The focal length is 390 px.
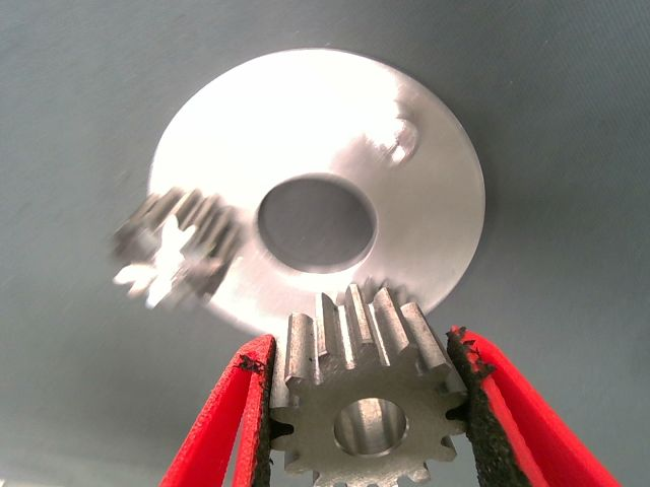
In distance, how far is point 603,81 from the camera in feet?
0.432

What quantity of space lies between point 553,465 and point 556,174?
0.118 m

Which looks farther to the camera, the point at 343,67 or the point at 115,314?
the point at 115,314

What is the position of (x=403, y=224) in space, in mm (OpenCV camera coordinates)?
(29, -5, 157)

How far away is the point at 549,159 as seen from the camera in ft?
0.480

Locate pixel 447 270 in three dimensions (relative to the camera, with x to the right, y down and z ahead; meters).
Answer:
(0.049, 0.014, 0.166)

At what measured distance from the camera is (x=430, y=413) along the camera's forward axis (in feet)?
0.257

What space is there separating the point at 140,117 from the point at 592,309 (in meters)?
0.211

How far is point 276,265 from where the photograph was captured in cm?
17.3

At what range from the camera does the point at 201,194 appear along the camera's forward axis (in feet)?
0.511

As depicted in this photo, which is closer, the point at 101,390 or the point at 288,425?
the point at 288,425

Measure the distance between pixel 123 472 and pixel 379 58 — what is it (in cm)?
30.2

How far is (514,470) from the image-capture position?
62 mm

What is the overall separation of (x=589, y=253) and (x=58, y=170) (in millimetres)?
227

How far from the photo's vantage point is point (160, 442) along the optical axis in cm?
24.8

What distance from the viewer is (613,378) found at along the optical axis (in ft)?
0.654

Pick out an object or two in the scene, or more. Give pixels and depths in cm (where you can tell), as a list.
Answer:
- smaller gear (360,406)
- bare pin (405,136): 13.9 cm
- plate (427,233): 15.8 cm

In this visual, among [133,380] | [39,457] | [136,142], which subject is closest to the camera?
[136,142]
